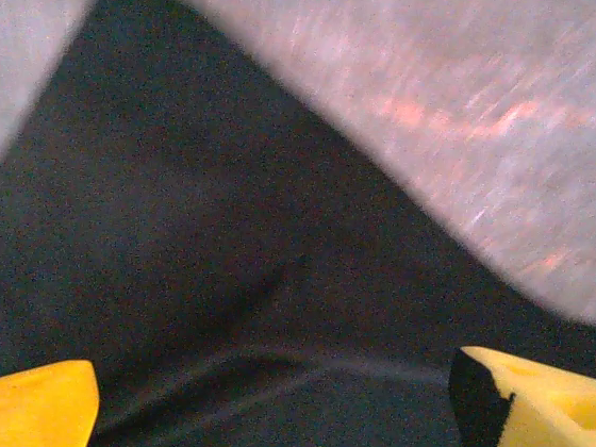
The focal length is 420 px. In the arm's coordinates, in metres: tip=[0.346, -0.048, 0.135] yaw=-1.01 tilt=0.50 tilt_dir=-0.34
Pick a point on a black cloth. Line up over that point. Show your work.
Black cloth: at (176, 229)
Going straight down, the gripper lands at: (177, 255)
Gap right in the image ≈ 0.000 m
Gap up in the image ≈ 0.013 m
Image right, in the arm's axes = (cos(yaw), sin(yaw)) = (cos(-1.01), sin(-1.01)) = (0.532, -0.847)
Image up, in the arm's axes = (-sin(yaw), cos(yaw)) = (0.847, 0.532)
Move = gap right × image right + gap up × image up = 0.000 × (0.532, -0.847) + 0.013 × (0.847, 0.532) = (0.011, 0.007) m
Goal = tip + move = (0.346, -0.048) + (0.011, 0.007) = (0.357, -0.041) m
Distance to move = √(0.011² + 0.007²) = 0.013 m
Lined up to begin with (within 0.02 m)? 0.013 < 0.02, so yes
